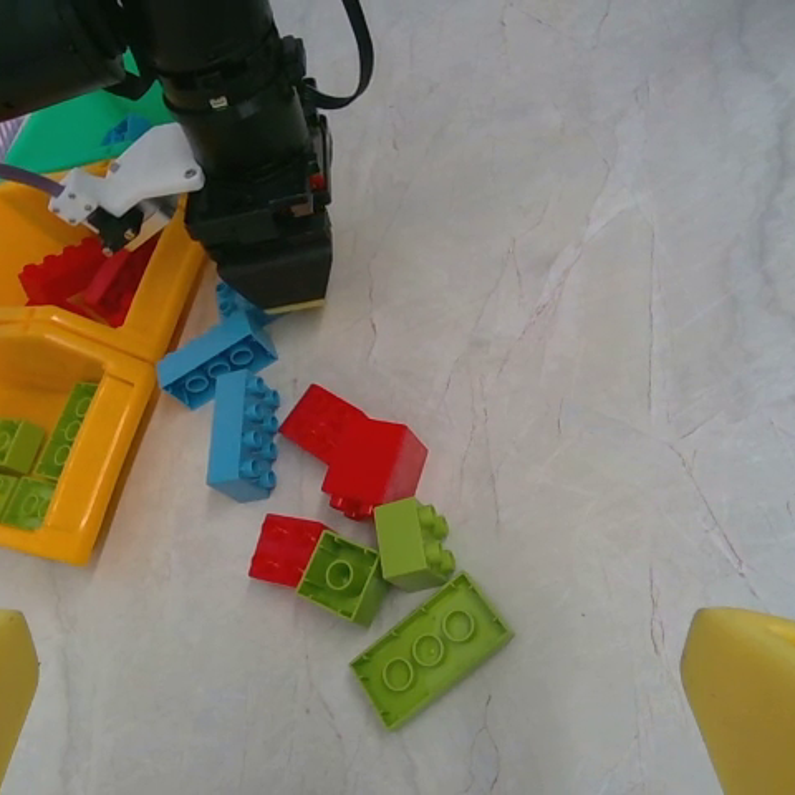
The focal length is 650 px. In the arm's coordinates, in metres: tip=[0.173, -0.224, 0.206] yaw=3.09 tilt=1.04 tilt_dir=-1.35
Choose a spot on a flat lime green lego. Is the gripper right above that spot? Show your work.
Flat lime green lego: at (429, 650)
Spot straight below the gripper: (572, 724)
Gap right in the image ≈ -0.051 m
Gap up in the image ≈ 0.029 m
Image right, in the arm's axes = (cos(yaw), sin(yaw)) = (cos(3.09), sin(3.09)) = (-0.999, 0.052)
Image up, in the arm's axes = (-sin(yaw), cos(yaw)) = (-0.052, -0.999)
Move = gap right × image right + gap up × image up = -0.051 × (-0.999, 0.052) + 0.029 × (-0.052, -0.999) = (0.049, -0.032) m
New position = tip + move = (0.173, -0.224) + (0.049, -0.032) = (0.222, -0.256) m
Distance to move = √(0.049² + (-0.032)²) = 0.059 m
Lined up (within 0.02 m)? 0.059 ≥ 0.02, so no
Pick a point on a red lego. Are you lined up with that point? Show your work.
Red lego: at (363, 448)
Spot straight below the gripper: (572, 724)
Gap right in the image ≈ -0.068 m
Gap up in the image ≈ 0.115 m
Image right, in the arm's axes = (cos(yaw), sin(yaw)) = (cos(3.09), sin(3.09)) = (-0.999, 0.052)
Image up, in the arm's axes = (-sin(yaw), cos(yaw)) = (-0.052, -0.999)
Move = gap right × image right + gap up × image up = -0.068 × (-0.999, 0.052) + 0.115 × (-0.052, -0.999) = (0.062, -0.118) m
New position = tip + move = (0.173, -0.224) + (0.062, -0.118) = (0.235, -0.342) m
Distance to move = √(0.062² + (-0.118)²) = 0.133 m
Lined up (within 0.02 m)? 0.133 ≥ 0.02, so no
